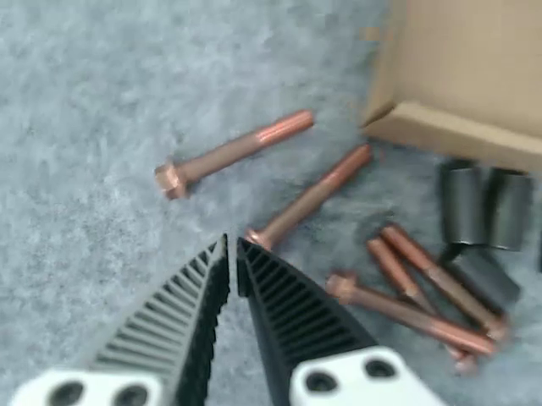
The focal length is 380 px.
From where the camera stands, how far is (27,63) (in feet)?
0.51

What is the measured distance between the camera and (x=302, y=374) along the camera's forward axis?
0.07 m

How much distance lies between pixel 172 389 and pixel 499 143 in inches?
5.38

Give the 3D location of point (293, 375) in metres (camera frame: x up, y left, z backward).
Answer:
(-0.035, -0.006, -0.078)

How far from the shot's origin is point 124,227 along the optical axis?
0.16 meters

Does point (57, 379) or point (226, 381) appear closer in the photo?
point (57, 379)

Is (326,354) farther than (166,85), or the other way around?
(166,85)

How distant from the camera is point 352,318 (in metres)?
0.09

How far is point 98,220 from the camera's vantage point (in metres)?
0.16

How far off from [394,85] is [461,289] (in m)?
0.09

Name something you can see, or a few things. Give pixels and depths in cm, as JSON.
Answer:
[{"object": "copper-coloured flanged bolts", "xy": [309, 197], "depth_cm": 16.0}]

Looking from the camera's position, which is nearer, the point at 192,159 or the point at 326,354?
the point at 326,354

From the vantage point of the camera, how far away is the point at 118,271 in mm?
161

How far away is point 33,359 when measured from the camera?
0.16m

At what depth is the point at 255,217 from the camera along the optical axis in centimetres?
16.5

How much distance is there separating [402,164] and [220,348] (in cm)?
11.2

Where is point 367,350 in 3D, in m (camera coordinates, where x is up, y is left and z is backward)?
(-0.031, -0.022, -0.081)

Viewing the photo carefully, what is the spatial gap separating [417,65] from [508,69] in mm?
39
